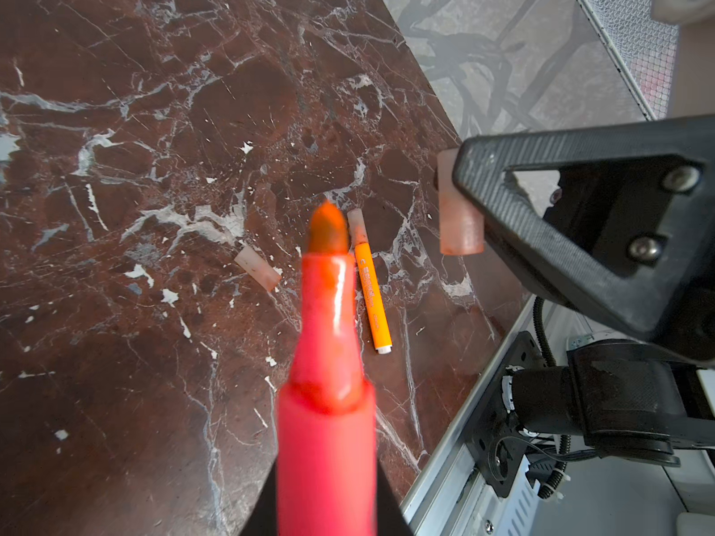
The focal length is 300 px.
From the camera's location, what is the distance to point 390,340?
278mm

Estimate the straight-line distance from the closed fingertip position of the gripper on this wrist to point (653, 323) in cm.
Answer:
10.9

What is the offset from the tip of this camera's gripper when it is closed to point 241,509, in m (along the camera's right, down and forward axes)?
(-0.061, 0.088, 0.085)

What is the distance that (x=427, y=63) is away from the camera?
602mm

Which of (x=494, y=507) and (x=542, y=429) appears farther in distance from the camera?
(x=542, y=429)

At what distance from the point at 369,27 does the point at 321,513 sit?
580mm

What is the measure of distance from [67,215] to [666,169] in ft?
0.925

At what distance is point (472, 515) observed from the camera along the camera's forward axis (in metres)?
0.287

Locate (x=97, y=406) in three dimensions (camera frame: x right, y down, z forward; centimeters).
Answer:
(-14.3, 7.1, 15.1)

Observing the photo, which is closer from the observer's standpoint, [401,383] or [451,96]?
[401,383]

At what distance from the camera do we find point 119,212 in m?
0.185

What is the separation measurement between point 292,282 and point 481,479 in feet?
0.854

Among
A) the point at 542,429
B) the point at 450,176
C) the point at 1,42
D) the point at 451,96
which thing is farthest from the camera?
the point at 451,96

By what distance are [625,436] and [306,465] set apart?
32.6 cm

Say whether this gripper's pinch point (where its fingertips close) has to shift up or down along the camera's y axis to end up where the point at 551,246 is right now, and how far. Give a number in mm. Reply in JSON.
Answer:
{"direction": "up", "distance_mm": 57}

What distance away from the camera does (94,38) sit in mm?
209

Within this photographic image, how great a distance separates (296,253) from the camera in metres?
0.261

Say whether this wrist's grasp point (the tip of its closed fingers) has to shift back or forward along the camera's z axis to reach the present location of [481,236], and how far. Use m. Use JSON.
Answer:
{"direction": "forward", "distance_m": 0.023}

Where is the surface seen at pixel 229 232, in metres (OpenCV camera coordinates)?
(-0.102, -0.026, 0.228)

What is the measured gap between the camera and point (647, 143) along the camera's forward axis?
101 millimetres

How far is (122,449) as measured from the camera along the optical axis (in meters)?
0.152

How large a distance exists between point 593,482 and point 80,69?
2.246ft

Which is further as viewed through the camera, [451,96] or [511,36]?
[451,96]

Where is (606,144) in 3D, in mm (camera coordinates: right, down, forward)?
(77, -36, 102)

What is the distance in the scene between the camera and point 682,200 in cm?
10.3

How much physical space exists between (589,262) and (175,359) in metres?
0.212

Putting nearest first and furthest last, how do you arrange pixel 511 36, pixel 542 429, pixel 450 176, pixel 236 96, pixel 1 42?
pixel 450 176
pixel 1 42
pixel 236 96
pixel 542 429
pixel 511 36
